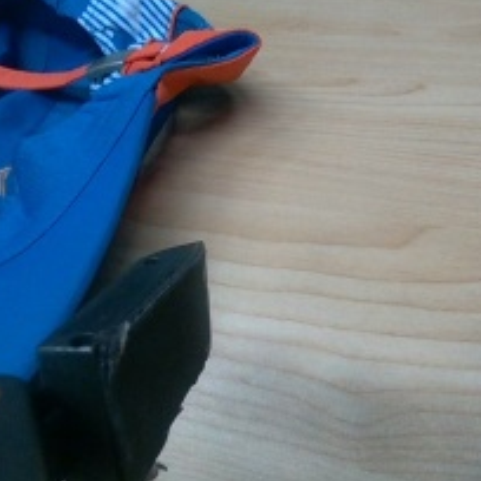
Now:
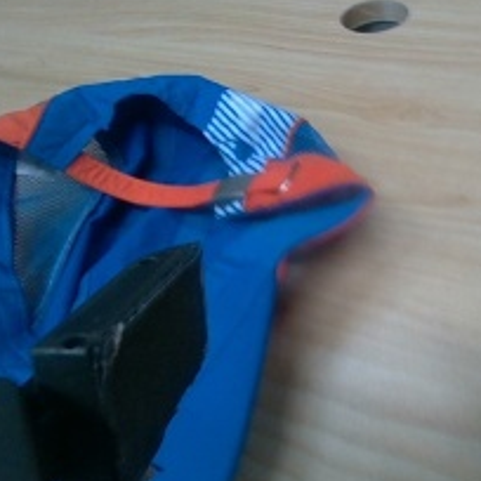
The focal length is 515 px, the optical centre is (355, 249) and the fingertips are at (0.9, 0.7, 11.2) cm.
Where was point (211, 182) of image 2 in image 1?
[84, 65]
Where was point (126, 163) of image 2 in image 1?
out of view
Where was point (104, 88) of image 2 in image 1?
out of view
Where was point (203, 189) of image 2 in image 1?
[76, 72]
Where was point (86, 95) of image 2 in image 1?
out of view
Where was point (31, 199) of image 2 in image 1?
out of view
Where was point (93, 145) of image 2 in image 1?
out of view
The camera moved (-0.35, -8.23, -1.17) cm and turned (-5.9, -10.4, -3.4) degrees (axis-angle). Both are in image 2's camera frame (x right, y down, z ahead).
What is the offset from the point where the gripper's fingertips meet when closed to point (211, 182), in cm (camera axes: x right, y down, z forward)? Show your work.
Match in image 1: (84, 65)
Lens distortion: small
With the camera's turn undone = (84, 65) rotated by (5.9, 10.4, 3.4) degrees = (198, 6)
Disparity in y = 6 - 182 = -176 px
Pixels from centre = 6 - 249 = -243 px
Depth = (focal length * move down - pixels from centre * move ahead) / disparity = (515 * (-8.23) - (-243) * (-1.17)) / (-176) = (-4238.45 - 284.31) / (-176) = -4522.76 / (-176) = 25.7 cm
Right of the camera = (x - centre x) * depth / focal length = (211 - 355) * 25.7 / 515 = -7.2 cm
Down from the camera = (y - centre y) * depth / focal length = (182 - 249) * 25.7 / 515 = -3.3 cm
From the fingertips = (right, down, depth) - fingertips = (-7.2, -3.3, 25.7) - (0.9, 0.7, 11.2) = (-8.1, -4.0, 14.5) cm
Between the fingers? no
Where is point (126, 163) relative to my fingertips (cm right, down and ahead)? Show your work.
Match in image 1: out of view, so can't triangulate
Estimated depth ~ 27.1 cm
Right of the camera = (x - centre x) * depth / focal length = (126 - 355) * 27.1 / 515 = -12.1 cm
Down from the camera = (y - centre y) * depth / focal length = (163 - 249) * 27.1 / 515 = -4.5 cm
From the fingertips = (right, down, depth) - fingertips = (-12.1, -4.5, 27.1) - (0.9, 0.7, 11.2) = (-13.0, -5.2, 15.9) cm
Between the fingers? no
